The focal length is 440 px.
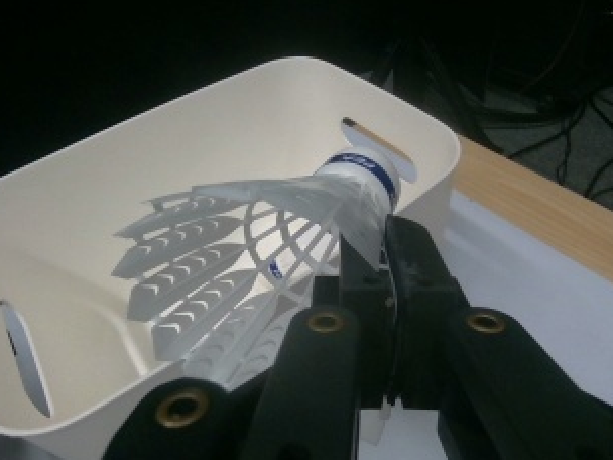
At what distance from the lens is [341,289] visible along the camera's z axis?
0.08 m

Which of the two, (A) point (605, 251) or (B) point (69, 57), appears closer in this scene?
(A) point (605, 251)

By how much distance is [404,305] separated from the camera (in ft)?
0.26

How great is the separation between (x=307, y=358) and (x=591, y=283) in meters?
0.35

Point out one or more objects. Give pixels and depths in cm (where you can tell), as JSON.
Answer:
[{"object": "white shuttlecock", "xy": [253, 261]}, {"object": "bin", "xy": [210, 118], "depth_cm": 33.4}]

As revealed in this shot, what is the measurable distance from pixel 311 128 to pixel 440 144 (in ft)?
0.46

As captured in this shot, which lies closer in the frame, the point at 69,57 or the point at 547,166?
the point at 69,57

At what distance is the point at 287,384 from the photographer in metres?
0.06

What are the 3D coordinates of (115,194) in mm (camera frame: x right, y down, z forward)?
(-136, -25, 323)

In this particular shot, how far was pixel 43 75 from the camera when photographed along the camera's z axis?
1.06 m

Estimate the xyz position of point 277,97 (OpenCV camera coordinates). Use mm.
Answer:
(-23, -106, 354)

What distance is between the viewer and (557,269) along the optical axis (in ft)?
1.13

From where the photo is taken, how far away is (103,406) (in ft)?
0.54

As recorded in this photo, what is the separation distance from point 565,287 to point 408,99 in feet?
4.41

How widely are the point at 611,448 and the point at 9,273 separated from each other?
0.32 metres

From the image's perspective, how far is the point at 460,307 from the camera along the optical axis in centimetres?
7.9

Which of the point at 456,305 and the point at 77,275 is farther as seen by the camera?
the point at 77,275

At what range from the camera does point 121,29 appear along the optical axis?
1105 millimetres
